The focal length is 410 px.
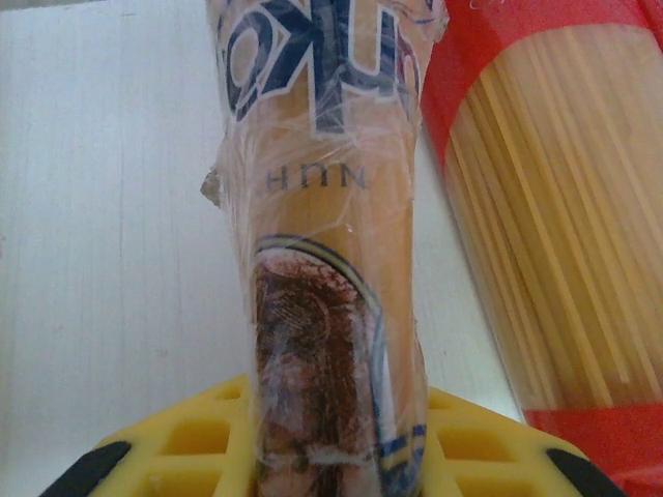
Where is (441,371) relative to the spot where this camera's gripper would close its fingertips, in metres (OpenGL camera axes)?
(0.036, -0.011, -0.040)

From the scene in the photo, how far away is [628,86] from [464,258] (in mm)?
72

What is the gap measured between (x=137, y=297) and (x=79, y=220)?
38 millimetres

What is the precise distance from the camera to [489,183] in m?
0.128

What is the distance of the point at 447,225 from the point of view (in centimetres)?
14.9

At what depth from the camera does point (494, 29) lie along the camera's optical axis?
13.4 centimetres

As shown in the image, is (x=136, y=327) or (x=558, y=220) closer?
(x=558, y=220)

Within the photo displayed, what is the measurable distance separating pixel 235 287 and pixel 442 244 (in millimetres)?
75

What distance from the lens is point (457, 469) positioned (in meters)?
0.057

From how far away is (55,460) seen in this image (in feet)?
0.423

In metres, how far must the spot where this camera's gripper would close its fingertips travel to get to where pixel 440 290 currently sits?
0.062

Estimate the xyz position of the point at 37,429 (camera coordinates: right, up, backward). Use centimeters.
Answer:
(-9.6, -5.9, -13.1)

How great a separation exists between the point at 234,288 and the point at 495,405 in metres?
0.096

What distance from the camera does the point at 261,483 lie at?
5.6cm

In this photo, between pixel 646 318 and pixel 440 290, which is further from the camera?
pixel 440 290

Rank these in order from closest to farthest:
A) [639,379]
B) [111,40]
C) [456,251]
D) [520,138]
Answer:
1. [639,379]
2. [520,138]
3. [456,251]
4. [111,40]

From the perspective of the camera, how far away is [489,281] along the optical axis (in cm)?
13.3

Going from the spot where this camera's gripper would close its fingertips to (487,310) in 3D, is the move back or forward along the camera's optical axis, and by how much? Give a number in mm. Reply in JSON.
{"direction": "forward", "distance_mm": 44}

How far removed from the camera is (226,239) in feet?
0.484

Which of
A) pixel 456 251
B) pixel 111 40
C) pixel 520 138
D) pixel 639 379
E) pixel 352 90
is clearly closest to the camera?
pixel 352 90

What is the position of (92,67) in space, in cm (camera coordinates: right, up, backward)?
(-9.9, 7.5, -16.7)

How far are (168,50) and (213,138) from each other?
0.047 metres

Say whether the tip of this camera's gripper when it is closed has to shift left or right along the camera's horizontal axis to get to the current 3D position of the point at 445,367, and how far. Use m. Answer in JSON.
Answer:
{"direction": "right", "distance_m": 0.037}

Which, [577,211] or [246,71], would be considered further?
[577,211]

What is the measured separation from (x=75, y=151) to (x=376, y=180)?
0.488 ft

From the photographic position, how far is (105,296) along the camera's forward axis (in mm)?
142

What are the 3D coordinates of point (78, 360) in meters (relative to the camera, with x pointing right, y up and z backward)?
(-0.086, -0.038, -0.137)
